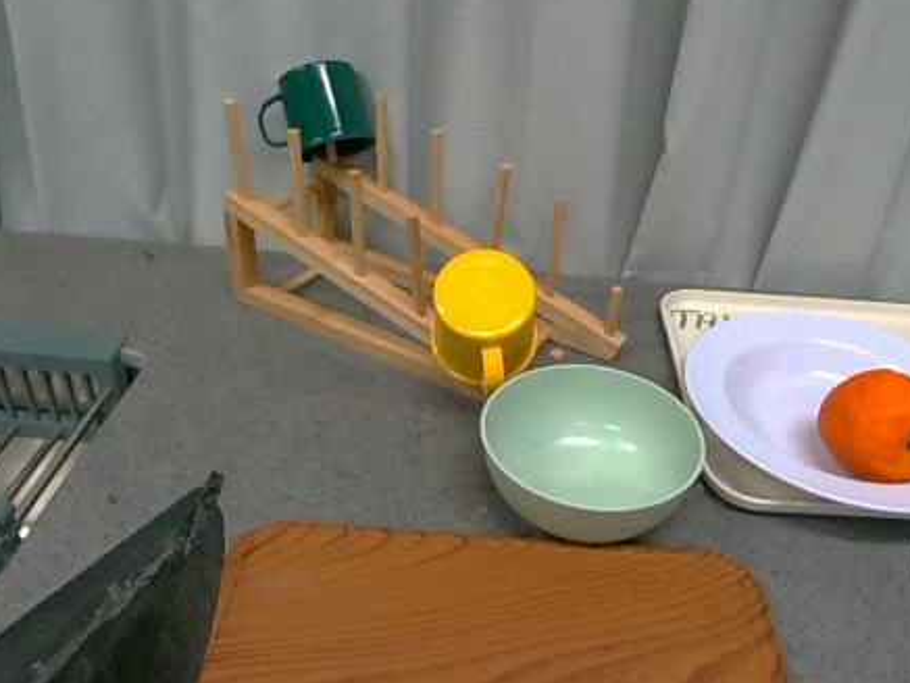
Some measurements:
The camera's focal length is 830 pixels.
- fingertips → the yellow mug @ (x=484, y=338): 0.43 m
